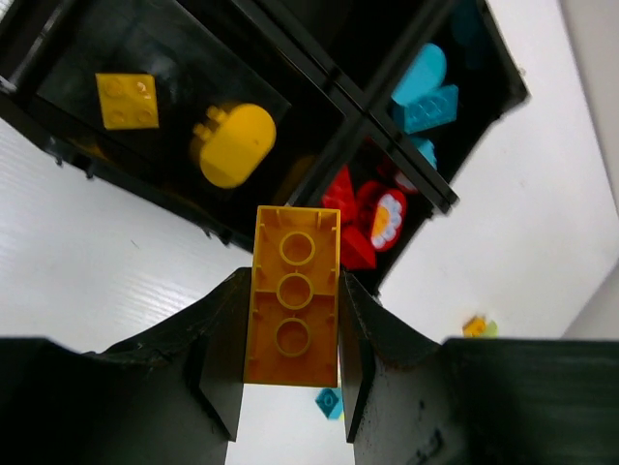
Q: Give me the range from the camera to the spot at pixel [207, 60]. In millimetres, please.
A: Approximately 265 millimetres
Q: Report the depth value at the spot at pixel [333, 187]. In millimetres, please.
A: Approximately 337 millimetres
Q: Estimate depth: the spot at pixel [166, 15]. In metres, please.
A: Approximately 0.242 metres
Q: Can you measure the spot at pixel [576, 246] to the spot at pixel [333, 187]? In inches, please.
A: Approximately 24.2 inches
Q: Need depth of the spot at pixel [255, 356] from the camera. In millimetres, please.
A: Approximately 128 millimetres
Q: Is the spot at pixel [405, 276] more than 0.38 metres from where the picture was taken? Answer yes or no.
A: Yes
